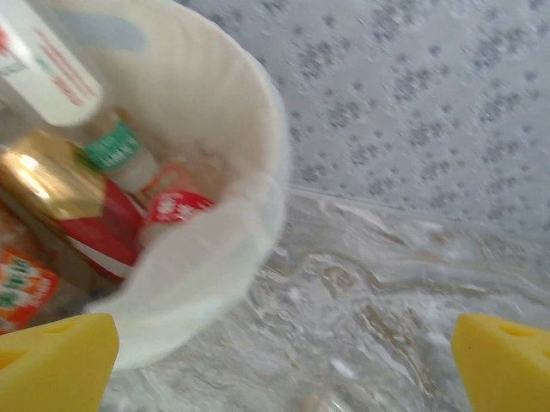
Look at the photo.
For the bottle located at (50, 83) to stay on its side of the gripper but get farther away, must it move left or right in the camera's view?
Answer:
left
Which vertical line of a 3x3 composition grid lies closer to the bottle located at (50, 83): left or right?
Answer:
left
